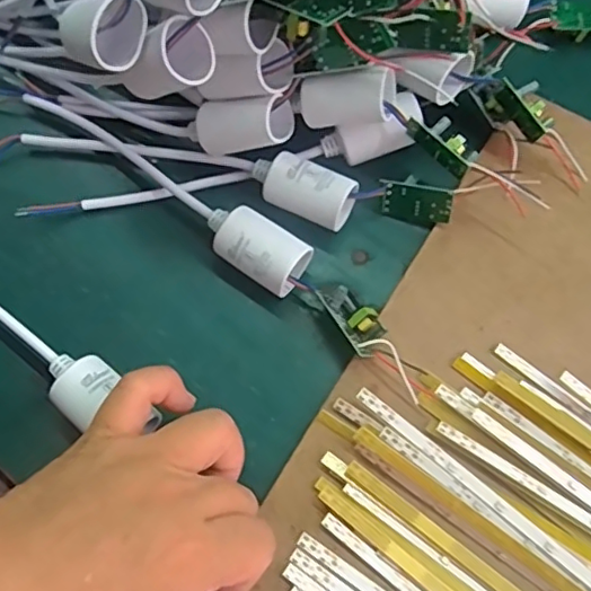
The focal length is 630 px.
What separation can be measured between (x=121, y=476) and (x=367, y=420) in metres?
0.113

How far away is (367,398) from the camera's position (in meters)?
0.287

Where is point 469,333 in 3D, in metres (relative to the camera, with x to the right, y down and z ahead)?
(0.085, 0.019, 0.309)

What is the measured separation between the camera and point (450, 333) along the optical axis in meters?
0.308

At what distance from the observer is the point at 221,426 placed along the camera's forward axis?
26.0 centimetres

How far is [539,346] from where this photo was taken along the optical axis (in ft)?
1.009

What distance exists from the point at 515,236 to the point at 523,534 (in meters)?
0.147

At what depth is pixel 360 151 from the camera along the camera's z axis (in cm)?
33.2

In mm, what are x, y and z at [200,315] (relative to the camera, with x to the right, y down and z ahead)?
(-48, 10, 317)

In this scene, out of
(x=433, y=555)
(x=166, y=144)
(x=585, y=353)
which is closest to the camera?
(x=433, y=555)

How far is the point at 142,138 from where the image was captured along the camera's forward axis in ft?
1.140

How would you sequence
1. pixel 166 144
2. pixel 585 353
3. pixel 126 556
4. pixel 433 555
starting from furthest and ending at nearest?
pixel 166 144, pixel 585 353, pixel 433 555, pixel 126 556

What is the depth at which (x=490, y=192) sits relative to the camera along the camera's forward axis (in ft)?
1.109

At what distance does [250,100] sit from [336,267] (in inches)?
3.67

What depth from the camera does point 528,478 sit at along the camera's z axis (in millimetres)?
278

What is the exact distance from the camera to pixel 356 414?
29.0 centimetres

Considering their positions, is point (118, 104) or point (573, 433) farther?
point (118, 104)

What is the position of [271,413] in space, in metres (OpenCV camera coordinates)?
(-0.011, 0.056, 0.298)

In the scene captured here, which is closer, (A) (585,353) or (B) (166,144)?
(A) (585,353)

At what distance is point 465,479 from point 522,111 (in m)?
0.188

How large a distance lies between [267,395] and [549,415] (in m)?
0.132

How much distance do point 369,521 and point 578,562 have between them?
0.292 feet

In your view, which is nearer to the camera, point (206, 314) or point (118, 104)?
point (206, 314)
